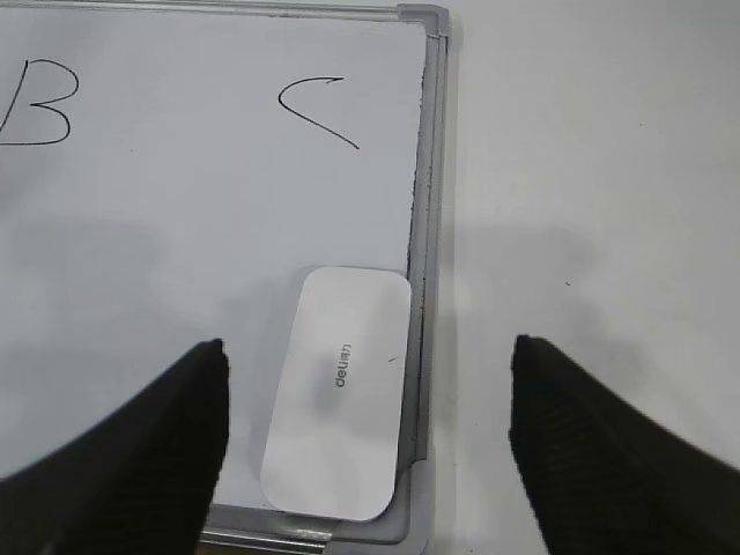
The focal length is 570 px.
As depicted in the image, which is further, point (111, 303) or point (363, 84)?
point (363, 84)

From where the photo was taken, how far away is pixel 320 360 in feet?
0.93

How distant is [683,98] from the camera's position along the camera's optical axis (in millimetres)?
448

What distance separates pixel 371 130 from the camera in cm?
43.3

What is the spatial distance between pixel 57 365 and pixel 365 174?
22.8cm

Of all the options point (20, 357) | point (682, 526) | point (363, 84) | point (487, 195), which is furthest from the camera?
point (363, 84)

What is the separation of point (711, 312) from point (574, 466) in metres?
0.30

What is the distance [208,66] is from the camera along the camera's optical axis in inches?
18.95

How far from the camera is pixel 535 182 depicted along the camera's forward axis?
1.322 feet

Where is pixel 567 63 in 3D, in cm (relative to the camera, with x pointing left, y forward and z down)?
(-16.2, 47.5, -16.1)

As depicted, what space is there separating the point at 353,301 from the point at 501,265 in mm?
110

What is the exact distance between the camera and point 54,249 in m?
0.37

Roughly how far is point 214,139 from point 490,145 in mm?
208

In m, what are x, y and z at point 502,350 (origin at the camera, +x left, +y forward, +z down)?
(-0.075, 0.329, 0.055)

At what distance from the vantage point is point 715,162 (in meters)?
0.41

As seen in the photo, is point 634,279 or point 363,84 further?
point 363,84

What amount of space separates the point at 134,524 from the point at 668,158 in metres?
0.43

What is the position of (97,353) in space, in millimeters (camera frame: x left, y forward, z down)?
(158, 329, 56)

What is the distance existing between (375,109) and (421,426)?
257mm

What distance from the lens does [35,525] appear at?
0.202 ft

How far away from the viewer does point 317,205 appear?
15.43 inches

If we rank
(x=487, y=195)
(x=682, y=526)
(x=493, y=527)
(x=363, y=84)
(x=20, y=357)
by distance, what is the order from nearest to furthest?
(x=682, y=526)
(x=493, y=527)
(x=20, y=357)
(x=487, y=195)
(x=363, y=84)

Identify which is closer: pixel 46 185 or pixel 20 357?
pixel 20 357
